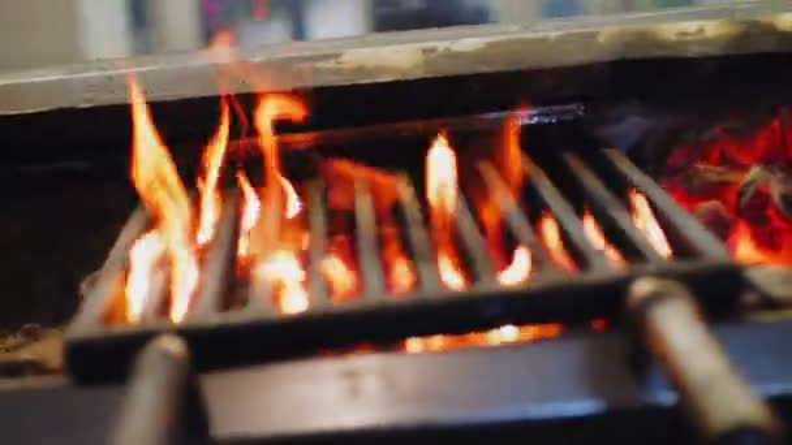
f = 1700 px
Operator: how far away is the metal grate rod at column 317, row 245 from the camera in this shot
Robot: About 1460 millimetres.
